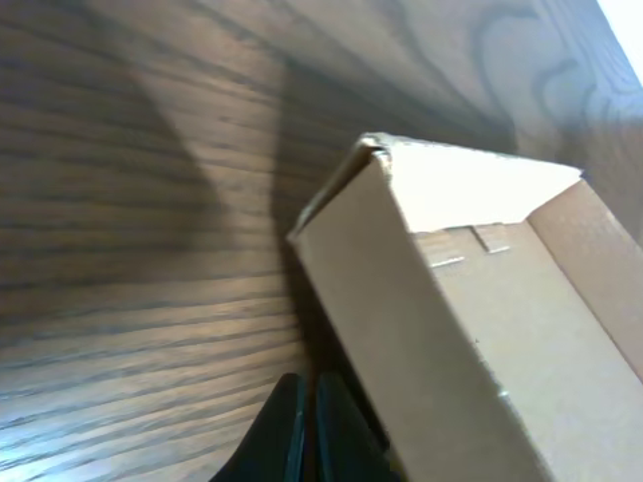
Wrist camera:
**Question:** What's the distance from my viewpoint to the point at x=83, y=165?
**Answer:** Approx. 0.095 m

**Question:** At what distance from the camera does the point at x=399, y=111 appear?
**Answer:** Approx. 0.185 m

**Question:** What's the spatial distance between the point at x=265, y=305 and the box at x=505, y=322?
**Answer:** Approx. 0.103 m

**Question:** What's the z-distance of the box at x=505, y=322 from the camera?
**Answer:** Approx. 0.182 m

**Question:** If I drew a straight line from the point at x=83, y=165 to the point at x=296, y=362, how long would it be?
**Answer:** Approx. 0.096 m

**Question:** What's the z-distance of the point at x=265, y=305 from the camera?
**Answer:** Approx. 0.141 m

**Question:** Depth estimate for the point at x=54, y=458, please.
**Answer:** Approx. 0.097 m

